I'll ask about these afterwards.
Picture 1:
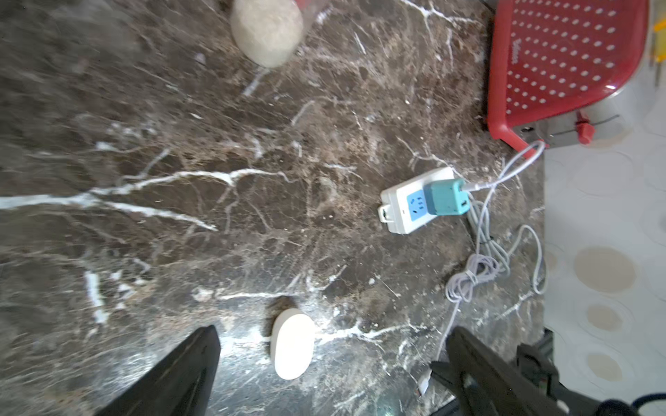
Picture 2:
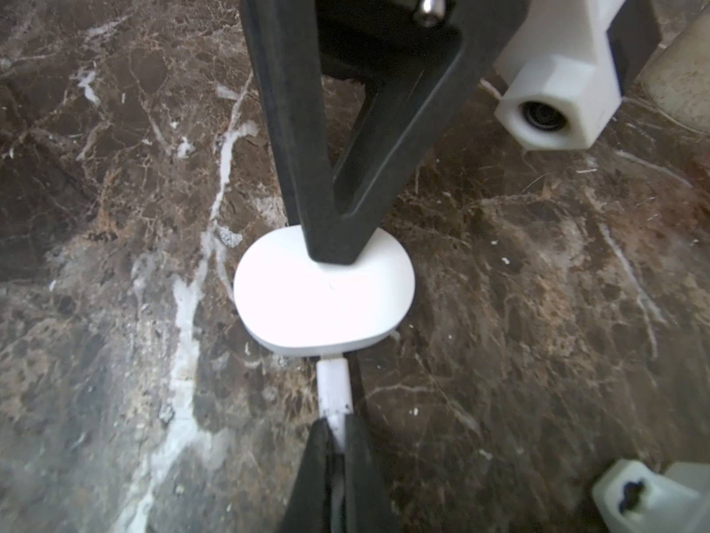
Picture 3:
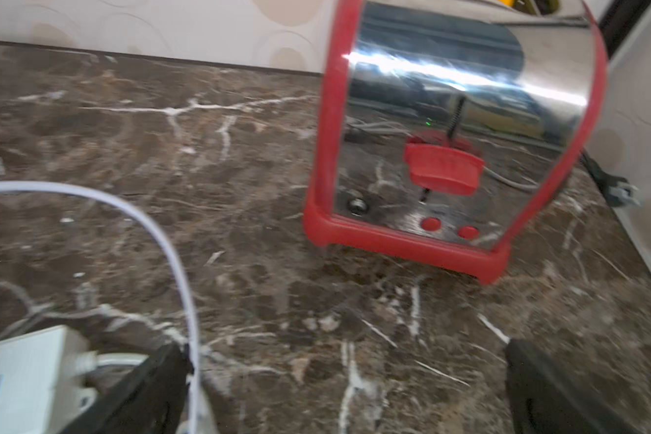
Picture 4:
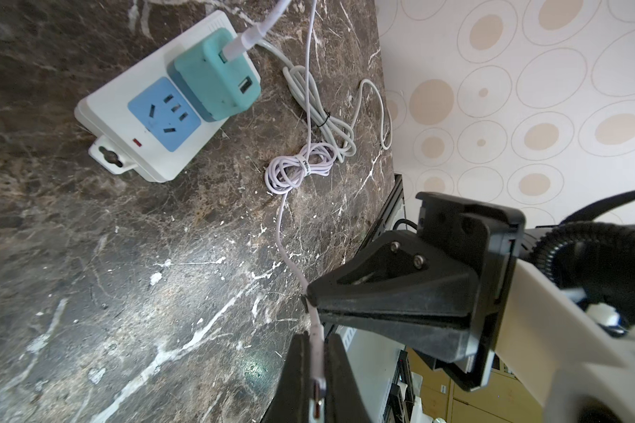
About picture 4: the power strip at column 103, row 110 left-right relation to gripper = Left
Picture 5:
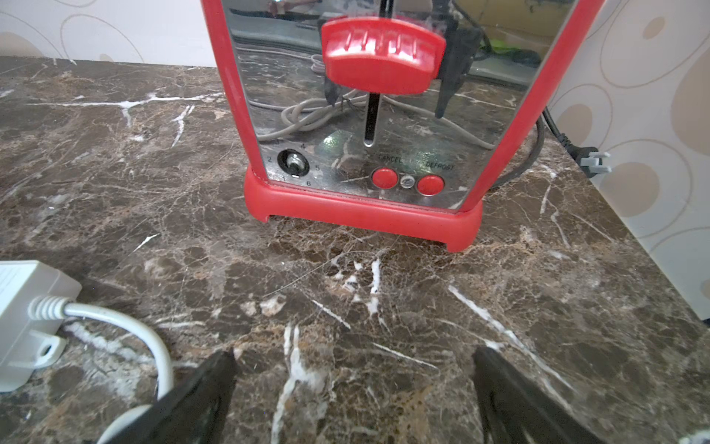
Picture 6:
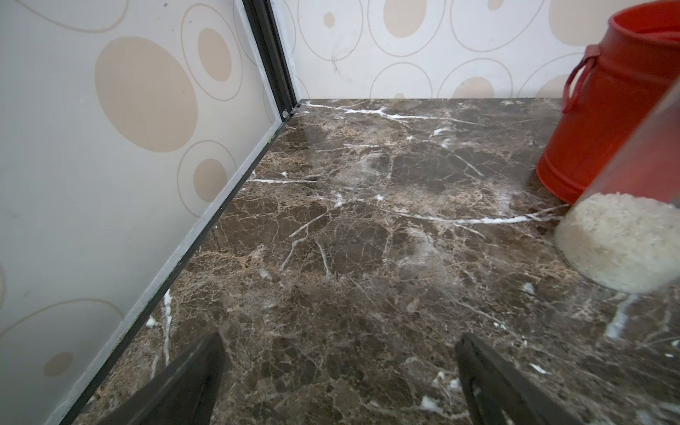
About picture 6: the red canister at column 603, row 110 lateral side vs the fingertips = Right
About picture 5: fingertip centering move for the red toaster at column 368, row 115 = Right: 0.01 metres, up: 0.08 metres
